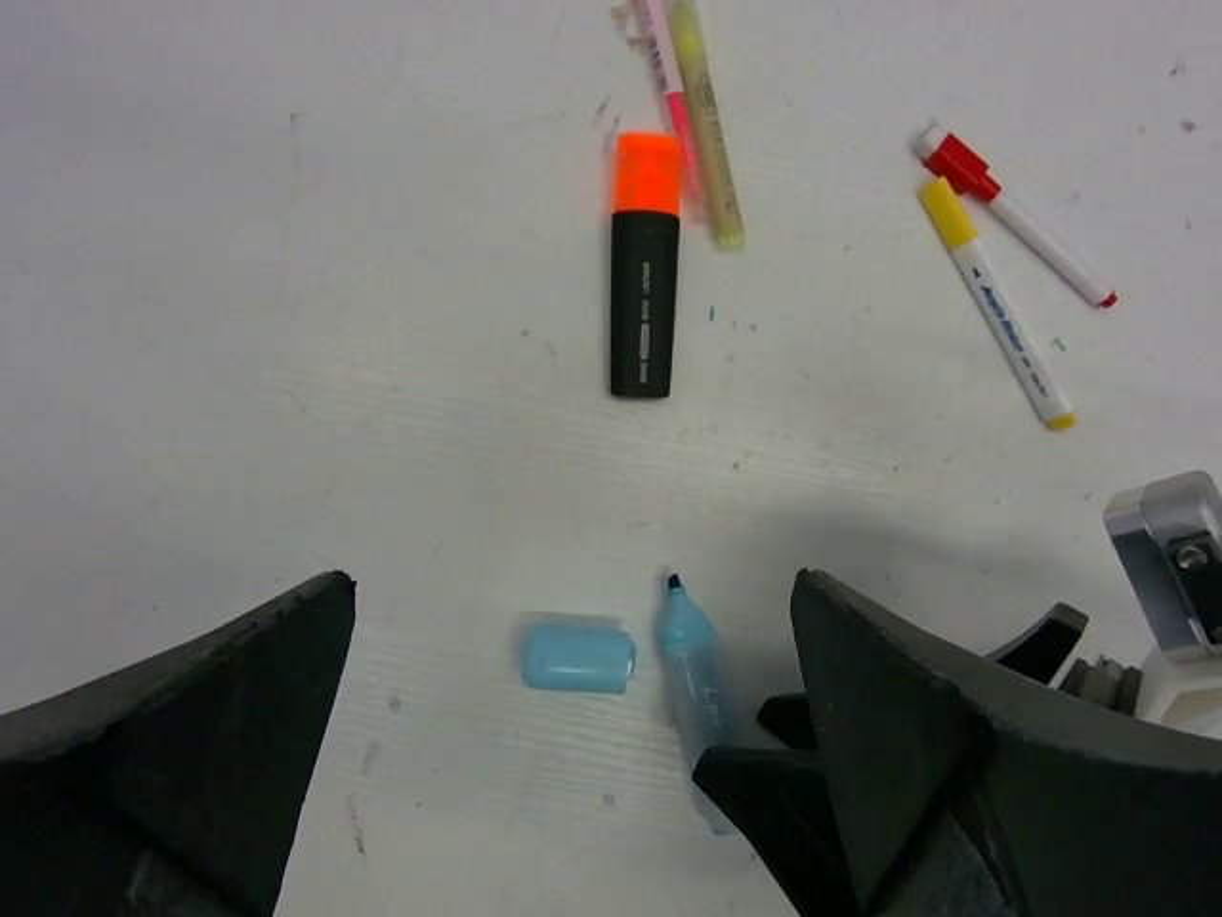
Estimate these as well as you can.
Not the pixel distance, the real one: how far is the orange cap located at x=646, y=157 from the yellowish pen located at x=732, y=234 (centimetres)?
4.6 cm or so.
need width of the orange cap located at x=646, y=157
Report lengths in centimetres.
About 2.5 cm.
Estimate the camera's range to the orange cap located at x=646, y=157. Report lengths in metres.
It's roughly 0.293 m from the lens.
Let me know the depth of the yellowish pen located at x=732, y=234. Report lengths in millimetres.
306 mm or so.
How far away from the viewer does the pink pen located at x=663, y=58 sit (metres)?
It's roughly 0.308 m from the lens.
